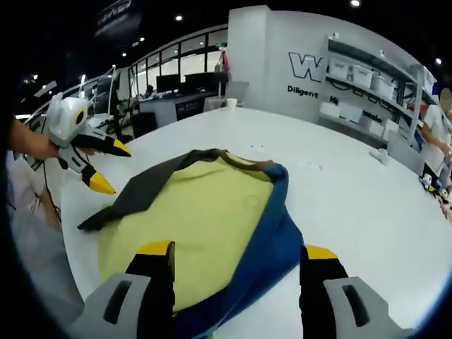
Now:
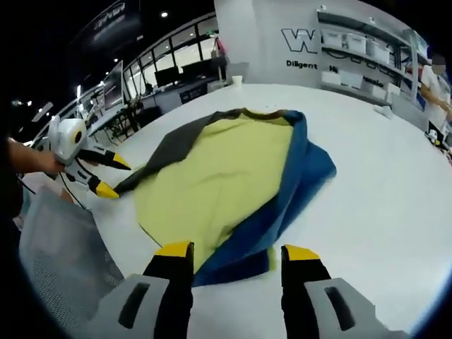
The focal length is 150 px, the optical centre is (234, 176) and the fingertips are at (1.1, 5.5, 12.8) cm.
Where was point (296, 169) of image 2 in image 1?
[258, 255]
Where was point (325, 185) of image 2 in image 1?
[287, 275]
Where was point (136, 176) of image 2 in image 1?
[103, 216]
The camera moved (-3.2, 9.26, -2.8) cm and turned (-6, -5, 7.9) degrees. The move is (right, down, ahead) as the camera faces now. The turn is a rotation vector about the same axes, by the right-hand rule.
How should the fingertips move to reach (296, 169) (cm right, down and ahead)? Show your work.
Same point in image 1: (258, 255)
Lens distortion: too large to triangulate
Depth by eye ≈ 19.3 cm
Right of the camera ≈ 8.5 cm
Down from the camera ≈ -0.9 cm
Offset = (right, down, depth) - fingertips = (8.5, -0.9, 19.3) - (1.1, 5.5, 12.8) = (7.4, -6.4, 6.5) cm
Between the fingers? no
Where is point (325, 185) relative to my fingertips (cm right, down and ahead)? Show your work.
Same point in image 1: (287, 275)
Lens distortion: too large to triangulate
Depth by eye ≈ 19.9 cm
Right of the camera ≈ 14.0 cm
Down from the camera ≈ 1.4 cm
Offset = (right, down, depth) - fingertips = (14.0, 1.4, 19.9) - (1.1, 5.5, 12.8) = (12.9, -4.1, 7.1) cm
Between the fingers? no
